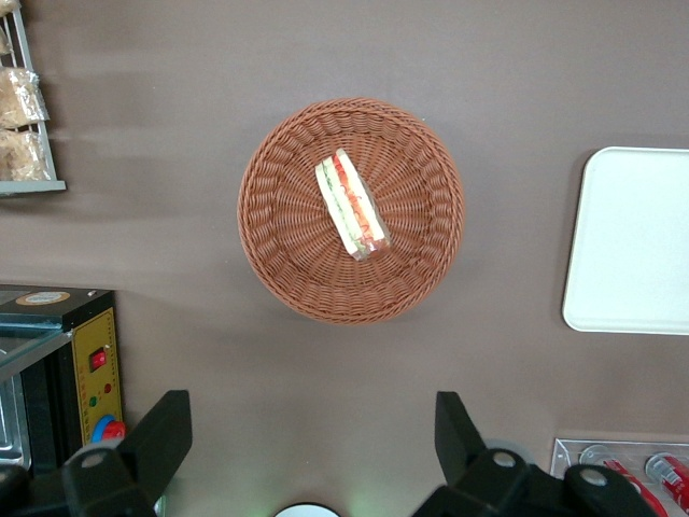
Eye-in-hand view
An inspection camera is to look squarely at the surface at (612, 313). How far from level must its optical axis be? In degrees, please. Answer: ~88 degrees
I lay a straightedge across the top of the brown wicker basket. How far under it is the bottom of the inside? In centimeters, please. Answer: ~4.6 centimeters
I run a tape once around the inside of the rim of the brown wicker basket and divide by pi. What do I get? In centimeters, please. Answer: ~27.5 centimeters
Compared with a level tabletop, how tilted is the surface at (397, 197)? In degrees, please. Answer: ~1 degree
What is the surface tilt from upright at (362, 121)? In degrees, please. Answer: ~27 degrees
